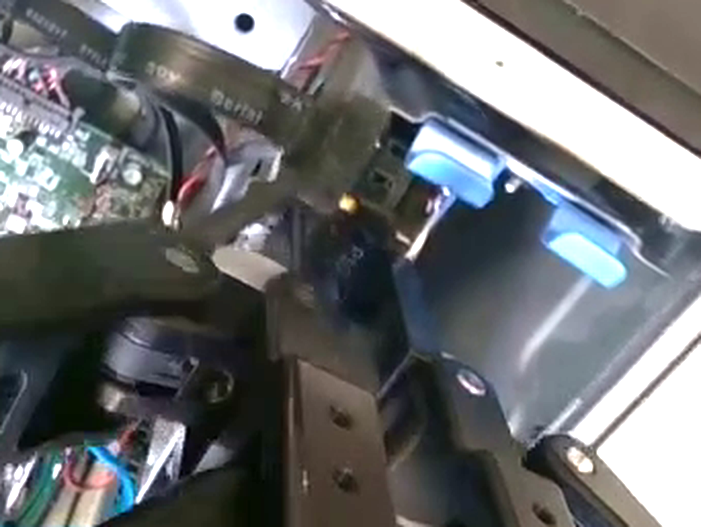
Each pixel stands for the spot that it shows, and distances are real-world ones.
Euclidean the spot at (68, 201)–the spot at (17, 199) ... 19 mm
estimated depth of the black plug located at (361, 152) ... 101 mm
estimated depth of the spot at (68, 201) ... 297 mm
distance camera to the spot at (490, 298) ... 233 mm
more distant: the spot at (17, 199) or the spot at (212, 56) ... the spot at (17, 199)
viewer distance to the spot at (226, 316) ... 110 mm
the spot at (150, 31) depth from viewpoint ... 101 mm
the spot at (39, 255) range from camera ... 96 mm
